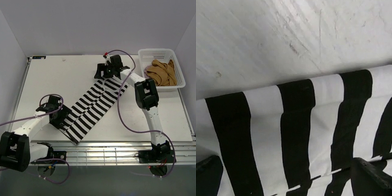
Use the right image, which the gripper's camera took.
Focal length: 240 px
Looking at this photo, what's the depth of the striped cloth at 303,126?
Options: 21.4 centimeters | 10.6 centimeters | 15.1 centimeters
15.1 centimeters
so is the striped cloth at 303,126 left of the tool tip or what
Options: Yes | No
No
